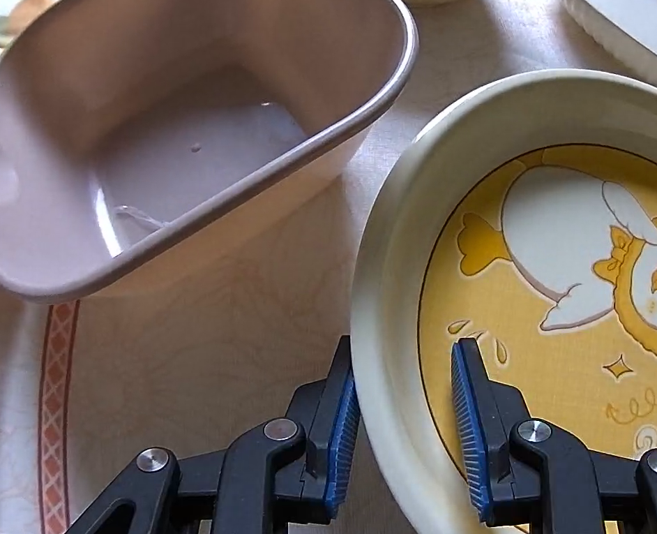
Estimate the camera's range to pixel (191, 186). I need it in inches. Digits only.
Answer:
6.2
Estimate how far from the lens pixel (236, 267) is. I need it in inches. Digits only.
Answer:
5.7
Work out how far pixel (399, 380) is from the camera's viewpoint. I need it in inches. Digits only.
Answer:
4.3
Give the depth of pixel (120, 271) relative to the camera. I need it in inches. Digits only.
Answer:
3.2
In this picture, how far from the camera is pixel (328, 70), in inches? Digits only.
Answer:
6.0
Need depth of pixel (118, 470) from the camera. I need it in inches. Digits only.
Answer:
4.8
Is pixel (458, 202) more than 10 inches from where the picture was taken? True or false?
Answer:
false
